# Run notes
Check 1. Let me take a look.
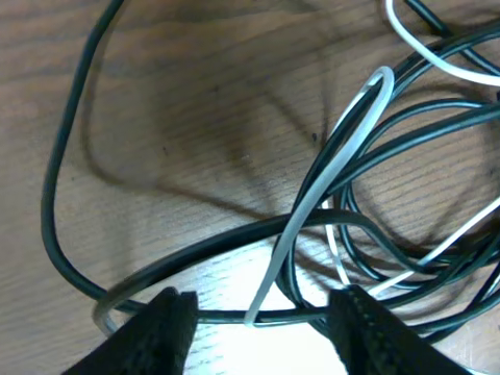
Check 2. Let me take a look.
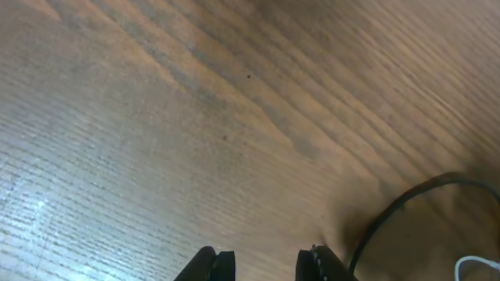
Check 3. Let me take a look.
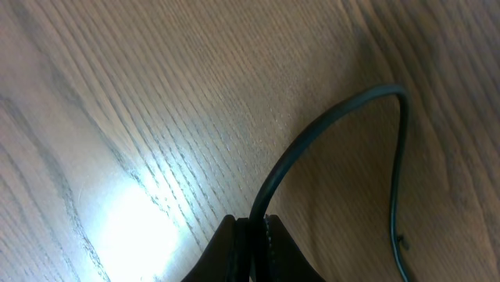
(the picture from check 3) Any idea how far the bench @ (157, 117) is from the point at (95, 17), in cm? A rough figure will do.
8
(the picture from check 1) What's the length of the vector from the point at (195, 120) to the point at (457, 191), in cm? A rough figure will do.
14
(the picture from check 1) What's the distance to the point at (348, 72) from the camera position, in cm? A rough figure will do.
16
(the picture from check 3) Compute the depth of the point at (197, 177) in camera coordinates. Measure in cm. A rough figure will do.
18
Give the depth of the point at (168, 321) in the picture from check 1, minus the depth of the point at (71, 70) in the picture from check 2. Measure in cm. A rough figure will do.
-13
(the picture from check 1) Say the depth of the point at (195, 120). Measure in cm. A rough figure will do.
16
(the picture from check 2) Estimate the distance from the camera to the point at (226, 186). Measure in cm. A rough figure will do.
24
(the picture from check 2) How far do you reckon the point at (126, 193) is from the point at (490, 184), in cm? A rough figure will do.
30
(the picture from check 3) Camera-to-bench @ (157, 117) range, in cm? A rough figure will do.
18
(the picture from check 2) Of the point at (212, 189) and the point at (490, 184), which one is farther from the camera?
point at (490, 184)
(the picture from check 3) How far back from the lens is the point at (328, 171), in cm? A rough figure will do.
18
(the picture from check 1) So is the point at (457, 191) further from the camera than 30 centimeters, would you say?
no
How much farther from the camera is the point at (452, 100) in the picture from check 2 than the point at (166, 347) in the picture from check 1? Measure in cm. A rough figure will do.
20
